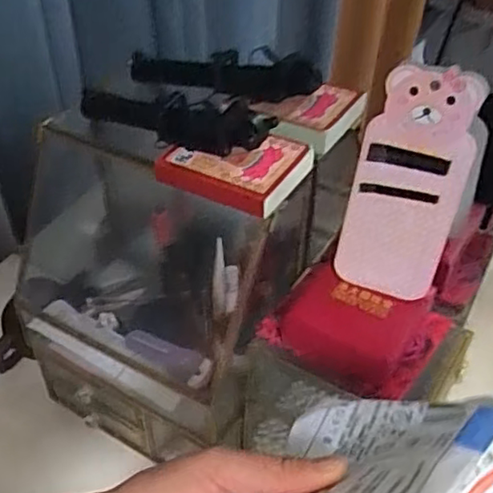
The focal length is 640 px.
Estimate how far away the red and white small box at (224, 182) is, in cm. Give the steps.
Edges: (164, 152), (293, 191)
Real size ~ 10.6 cm
Size in pixels = sqrt((293 - 164)**2 + (191 - 152)**2) = 135 px
Depth = focal length * real size / size in pixels = 640 * 10.6 / 135 = 50.3 cm
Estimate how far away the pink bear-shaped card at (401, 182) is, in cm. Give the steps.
Edges: (453, 66), (382, 294)
Real size ~ 17.2 cm
Size in pixels = sqrt((453 - 382)**2 + (294 - 66)**2) = 239 px
Depth = focal length * real size / size in pixels = 640 * 17.2 / 239 = 46.1 cm
